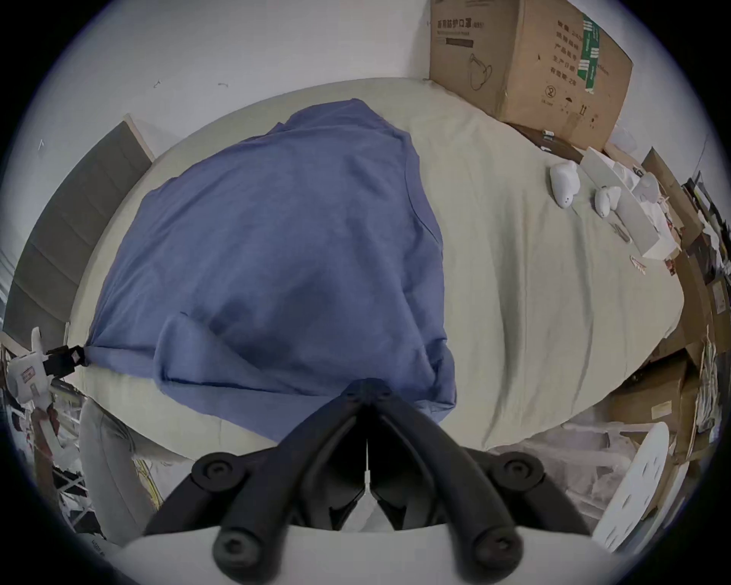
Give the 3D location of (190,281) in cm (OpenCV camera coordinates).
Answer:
(-20.2, -1.3, 19.8)

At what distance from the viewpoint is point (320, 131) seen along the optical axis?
11.51 inches

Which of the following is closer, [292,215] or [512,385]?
[512,385]

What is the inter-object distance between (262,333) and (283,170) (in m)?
0.228

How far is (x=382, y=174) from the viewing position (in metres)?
0.239

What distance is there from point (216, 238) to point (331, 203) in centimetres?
14.9

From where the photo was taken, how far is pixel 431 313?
0.166m

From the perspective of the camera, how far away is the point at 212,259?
21.0cm

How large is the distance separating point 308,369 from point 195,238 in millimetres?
228

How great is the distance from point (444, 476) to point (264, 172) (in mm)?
362

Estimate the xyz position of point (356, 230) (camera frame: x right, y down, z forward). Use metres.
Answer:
(-0.009, -0.062, 0.212)

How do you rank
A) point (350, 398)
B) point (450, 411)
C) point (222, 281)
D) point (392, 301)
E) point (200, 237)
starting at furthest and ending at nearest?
point (200, 237)
point (222, 281)
point (392, 301)
point (450, 411)
point (350, 398)

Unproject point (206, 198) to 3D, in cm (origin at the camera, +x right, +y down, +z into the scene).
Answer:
(-24.2, -14.3, 25.2)

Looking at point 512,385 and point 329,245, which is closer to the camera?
point 512,385

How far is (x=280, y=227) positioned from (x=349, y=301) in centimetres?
11.9

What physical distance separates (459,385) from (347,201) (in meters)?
0.212

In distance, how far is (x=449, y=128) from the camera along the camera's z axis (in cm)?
31.4

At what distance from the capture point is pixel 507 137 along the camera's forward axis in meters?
0.311

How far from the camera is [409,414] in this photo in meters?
0.073

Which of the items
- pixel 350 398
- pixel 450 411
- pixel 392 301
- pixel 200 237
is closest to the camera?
pixel 350 398

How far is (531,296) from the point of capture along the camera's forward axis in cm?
16.1

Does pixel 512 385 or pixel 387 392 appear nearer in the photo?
pixel 387 392

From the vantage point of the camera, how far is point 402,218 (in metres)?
0.214
